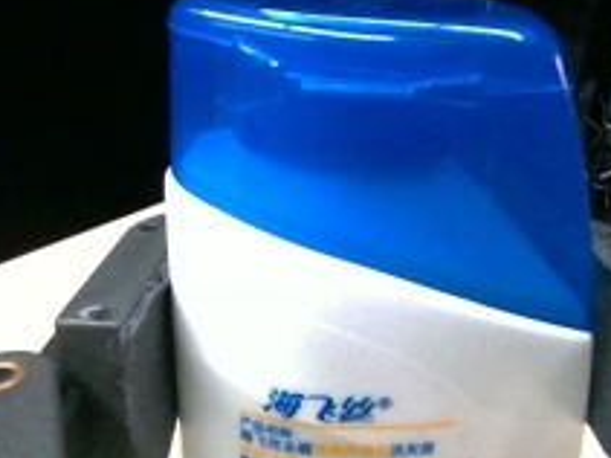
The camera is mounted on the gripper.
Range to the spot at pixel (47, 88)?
99.8 centimetres
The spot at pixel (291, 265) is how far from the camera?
7.1 centimetres
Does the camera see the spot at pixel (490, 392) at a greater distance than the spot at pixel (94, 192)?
no
